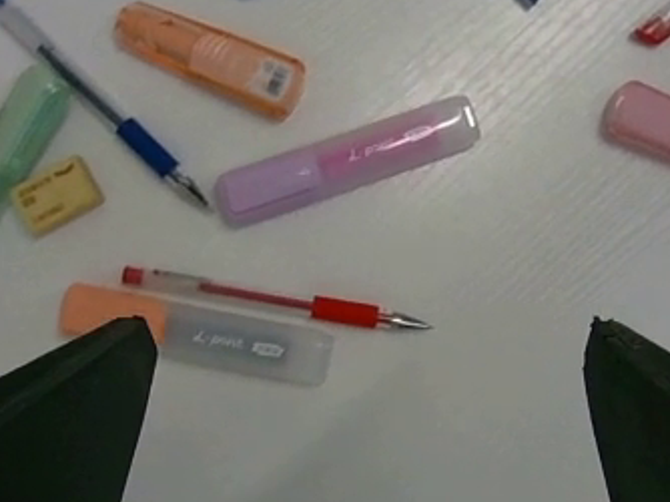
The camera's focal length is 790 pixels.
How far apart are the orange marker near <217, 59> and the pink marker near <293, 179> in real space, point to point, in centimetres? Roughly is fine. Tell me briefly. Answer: Roughly 6 cm in a straight line.
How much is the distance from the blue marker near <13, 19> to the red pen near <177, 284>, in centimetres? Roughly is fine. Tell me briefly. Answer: Approximately 14 cm.
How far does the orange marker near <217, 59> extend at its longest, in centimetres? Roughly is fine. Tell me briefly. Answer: 9 cm.
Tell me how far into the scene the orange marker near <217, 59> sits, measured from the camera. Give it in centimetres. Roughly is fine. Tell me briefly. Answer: Its depth is about 34 cm.
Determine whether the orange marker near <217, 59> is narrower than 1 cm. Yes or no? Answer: no
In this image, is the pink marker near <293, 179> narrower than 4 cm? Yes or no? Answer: yes
